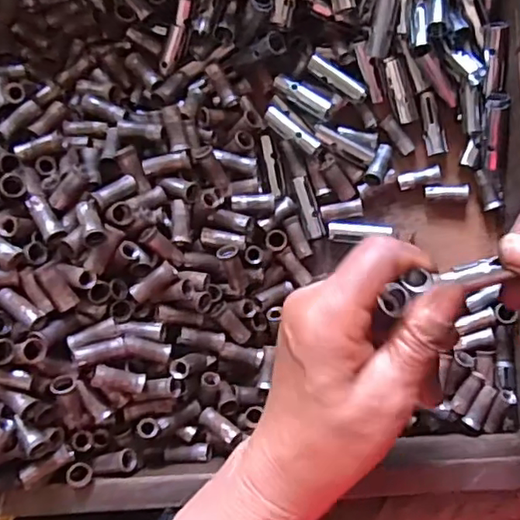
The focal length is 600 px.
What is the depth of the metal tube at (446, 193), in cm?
34.9
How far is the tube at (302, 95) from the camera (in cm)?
34.6
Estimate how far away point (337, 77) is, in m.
0.337
